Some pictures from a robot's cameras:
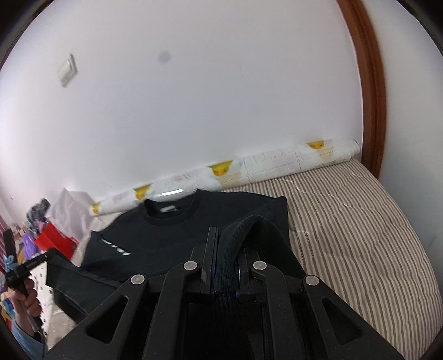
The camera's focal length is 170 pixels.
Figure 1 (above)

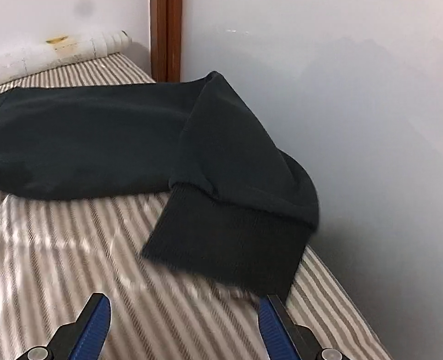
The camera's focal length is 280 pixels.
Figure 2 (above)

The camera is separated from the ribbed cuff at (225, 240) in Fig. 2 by one hundred sixty-five millimetres.
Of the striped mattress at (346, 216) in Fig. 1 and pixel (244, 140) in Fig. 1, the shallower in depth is the striped mattress at (346, 216) in Fig. 1.
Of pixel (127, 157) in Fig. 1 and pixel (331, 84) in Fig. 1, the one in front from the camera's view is pixel (331, 84) in Fig. 1.
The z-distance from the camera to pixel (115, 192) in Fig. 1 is four hundred ninety-four millimetres.
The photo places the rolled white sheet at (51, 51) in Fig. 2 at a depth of three hundred fifty-eight millimetres.
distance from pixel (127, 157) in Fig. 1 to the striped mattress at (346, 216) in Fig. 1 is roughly five hundred thirty-three millimetres
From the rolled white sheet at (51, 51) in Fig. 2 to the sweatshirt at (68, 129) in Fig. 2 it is two hundred forty-nine millimetres.
